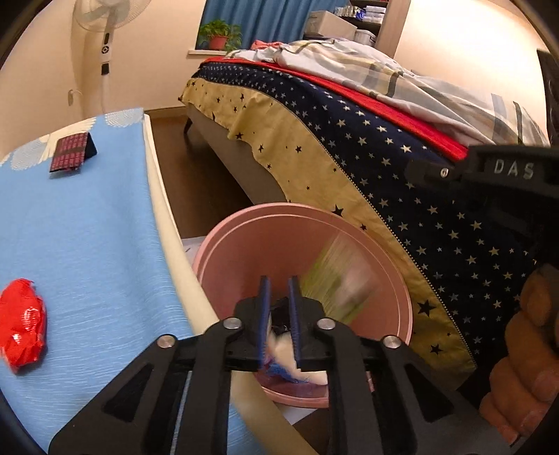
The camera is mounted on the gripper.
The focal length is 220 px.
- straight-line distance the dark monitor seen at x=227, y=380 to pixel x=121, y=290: Not found.
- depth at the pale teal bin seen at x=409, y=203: Pale teal bin not found.
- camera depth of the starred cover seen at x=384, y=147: 22.3 cm.
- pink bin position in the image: x=297, y=209
